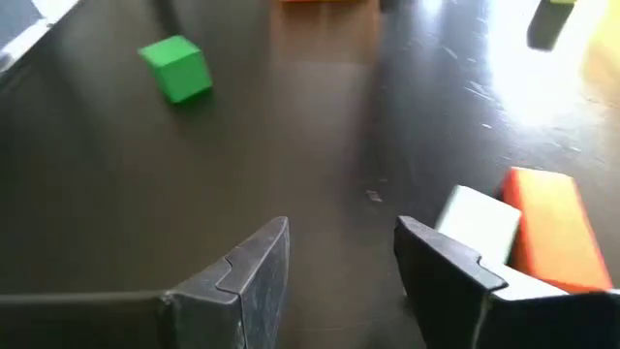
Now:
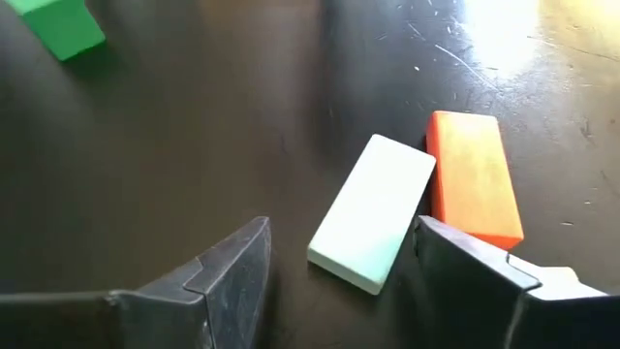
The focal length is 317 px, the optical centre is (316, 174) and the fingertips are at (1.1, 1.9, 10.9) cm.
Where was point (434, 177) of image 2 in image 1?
[520, 229]
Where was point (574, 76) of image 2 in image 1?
out of view
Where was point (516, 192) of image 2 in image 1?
[600, 245]
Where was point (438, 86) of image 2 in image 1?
[508, 143]
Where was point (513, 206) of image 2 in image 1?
[599, 259]
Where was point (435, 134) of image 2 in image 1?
[515, 188]
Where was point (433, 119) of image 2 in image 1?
[512, 175]
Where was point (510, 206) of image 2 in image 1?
[595, 259]
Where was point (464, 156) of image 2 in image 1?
[546, 210]
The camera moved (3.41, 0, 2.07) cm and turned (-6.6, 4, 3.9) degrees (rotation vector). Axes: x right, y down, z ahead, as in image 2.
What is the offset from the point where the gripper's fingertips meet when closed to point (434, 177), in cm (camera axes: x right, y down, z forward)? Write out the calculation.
Same point in image 1: (520, 229)
Lens distortion: small
With the camera's turn undone = (520, 229) rotated by (6.6, -4, -3.9) degrees = (490, 178)
Disparity in x = 490 − 434 = 56 px
Pixels from centre = 490 − 316 = 174 px
Depth = (focal length × move right − pixels from centre × move ahead) / disparity = (317 × 3.41 − 174 × 2.07) / 56 = (1080.97 − 360.18) / 56 = 720.79 / 56 = 12.9 cm
Right of the camera = (x − centre x) × depth / focal length = (434 − 316) × 12.9 / 317 = 4.8 cm
Down from the camera = (y − centre y) × depth / focal length = (177 − 174) × 12.9 / 317 = 0.1 cm
Offset = (right, down, depth) − fingertips = (4.8, 0.1, 12.9) − (1.1, 1.9, 10.9) = (3.7, -1.8, 2.0) cm
Between the fingers? no
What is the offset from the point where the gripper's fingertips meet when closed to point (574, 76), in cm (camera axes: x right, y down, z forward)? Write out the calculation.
Same point in image 1: out of view, so can't triangulate
Depth ≈ 18.3 cm
Right of the camera ≈ 15.1 cm
Down from the camera ≈ -5.8 cm
Offset = (right, down, depth) − fingertips = (15.1, -5.8, 18.3) − (1.1, 1.9, 10.9) = (14.0, -7.7, 7.4) cm
Between the fingers? no
